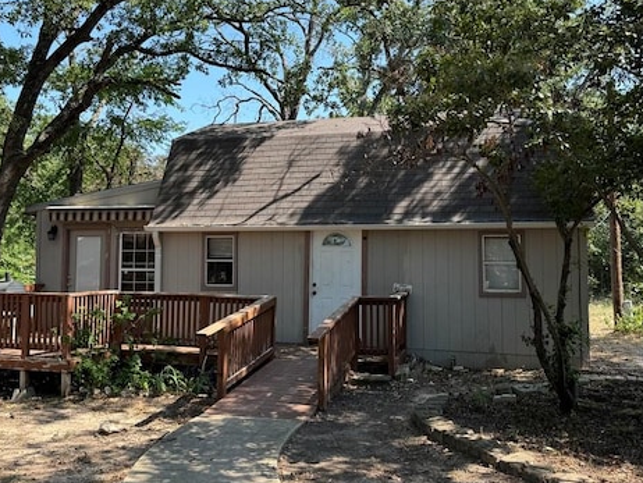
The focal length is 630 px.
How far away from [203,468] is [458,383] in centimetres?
473

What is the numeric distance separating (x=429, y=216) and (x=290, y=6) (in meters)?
8.11

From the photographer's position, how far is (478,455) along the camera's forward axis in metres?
5.73

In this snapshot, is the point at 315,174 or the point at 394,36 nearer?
the point at 315,174

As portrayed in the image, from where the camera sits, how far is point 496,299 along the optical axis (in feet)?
34.6

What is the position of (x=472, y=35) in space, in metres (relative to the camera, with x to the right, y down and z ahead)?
(1.62, -2.21, 6.71)

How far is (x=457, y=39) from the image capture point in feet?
23.2

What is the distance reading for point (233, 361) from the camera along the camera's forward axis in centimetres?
837

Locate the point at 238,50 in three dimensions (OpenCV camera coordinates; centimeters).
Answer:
(-216, -497, 1628)

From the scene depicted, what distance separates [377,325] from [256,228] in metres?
3.12

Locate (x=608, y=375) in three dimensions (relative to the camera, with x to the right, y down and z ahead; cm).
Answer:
(423, 196, 931)

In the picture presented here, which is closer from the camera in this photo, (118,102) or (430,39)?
(430,39)

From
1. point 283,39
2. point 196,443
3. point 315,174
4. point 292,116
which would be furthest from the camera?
point 292,116

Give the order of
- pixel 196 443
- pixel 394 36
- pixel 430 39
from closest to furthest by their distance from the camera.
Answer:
1. pixel 196 443
2. pixel 430 39
3. pixel 394 36

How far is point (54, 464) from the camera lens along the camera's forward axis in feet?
19.6

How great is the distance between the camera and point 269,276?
1177 centimetres

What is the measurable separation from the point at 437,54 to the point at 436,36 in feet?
3.93

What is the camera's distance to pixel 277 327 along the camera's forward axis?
1160 centimetres

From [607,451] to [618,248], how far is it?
496 inches

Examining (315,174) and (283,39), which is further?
(283,39)

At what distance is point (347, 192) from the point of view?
38.3 feet

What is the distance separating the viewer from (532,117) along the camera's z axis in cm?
651

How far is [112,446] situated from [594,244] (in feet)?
86.1
